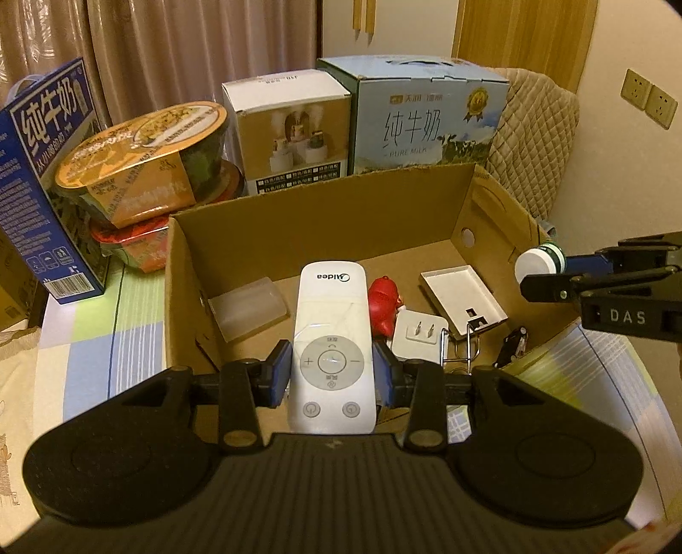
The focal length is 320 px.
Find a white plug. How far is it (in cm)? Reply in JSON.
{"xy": [416, 335], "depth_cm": 29.5}
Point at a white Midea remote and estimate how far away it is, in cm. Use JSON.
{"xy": [330, 337], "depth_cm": 15.5}
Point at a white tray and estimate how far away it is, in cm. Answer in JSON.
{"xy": [463, 301], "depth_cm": 34.4}
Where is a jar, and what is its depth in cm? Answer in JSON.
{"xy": [539, 264], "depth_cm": 17.9}
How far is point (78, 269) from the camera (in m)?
0.30
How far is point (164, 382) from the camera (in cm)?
8.2
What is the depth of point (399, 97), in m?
0.33
